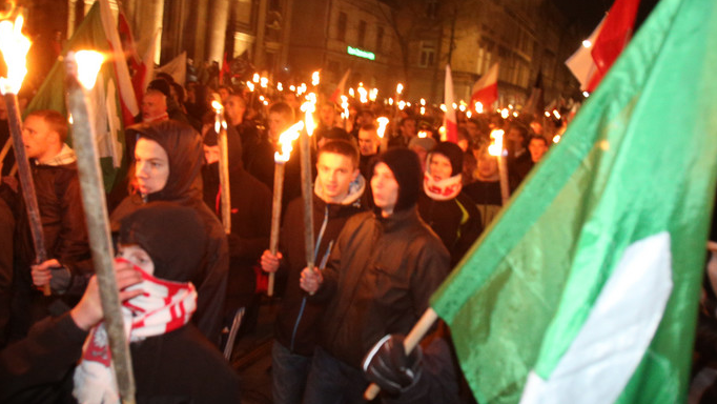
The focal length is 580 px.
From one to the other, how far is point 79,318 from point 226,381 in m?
0.55

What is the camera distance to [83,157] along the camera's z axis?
1.33 metres

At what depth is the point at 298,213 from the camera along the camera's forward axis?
3732mm

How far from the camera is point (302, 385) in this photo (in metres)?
3.47

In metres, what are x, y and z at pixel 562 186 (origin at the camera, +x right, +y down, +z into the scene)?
(0.62, -0.05, 1.74)

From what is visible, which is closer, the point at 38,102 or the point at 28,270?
the point at 28,270

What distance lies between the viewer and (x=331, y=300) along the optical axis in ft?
10.5

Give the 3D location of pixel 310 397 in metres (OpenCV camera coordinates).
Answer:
(-0.26, 1.04, 3.18)

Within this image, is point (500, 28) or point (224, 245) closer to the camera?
point (224, 245)

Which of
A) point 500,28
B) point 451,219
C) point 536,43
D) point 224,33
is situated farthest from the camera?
point 536,43

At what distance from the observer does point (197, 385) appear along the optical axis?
204 centimetres

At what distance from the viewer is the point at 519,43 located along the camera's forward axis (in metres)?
65.7

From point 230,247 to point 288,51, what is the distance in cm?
2984

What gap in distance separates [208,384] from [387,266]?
116 cm

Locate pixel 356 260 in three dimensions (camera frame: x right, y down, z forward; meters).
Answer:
(-0.01, 0.31, 3.14)

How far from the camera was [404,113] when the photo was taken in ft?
45.1

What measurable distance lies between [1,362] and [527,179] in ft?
6.06

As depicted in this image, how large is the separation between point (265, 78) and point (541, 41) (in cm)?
6453

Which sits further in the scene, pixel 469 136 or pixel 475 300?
pixel 469 136

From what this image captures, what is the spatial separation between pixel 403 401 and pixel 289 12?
97.3 ft

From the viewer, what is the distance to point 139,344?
2034mm

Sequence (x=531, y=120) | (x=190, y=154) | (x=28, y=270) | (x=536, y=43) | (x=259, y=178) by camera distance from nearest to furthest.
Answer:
(x=190, y=154) → (x=28, y=270) → (x=259, y=178) → (x=531, y=120) → (x=536, y=43)

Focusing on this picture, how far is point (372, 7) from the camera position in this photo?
4091 cm
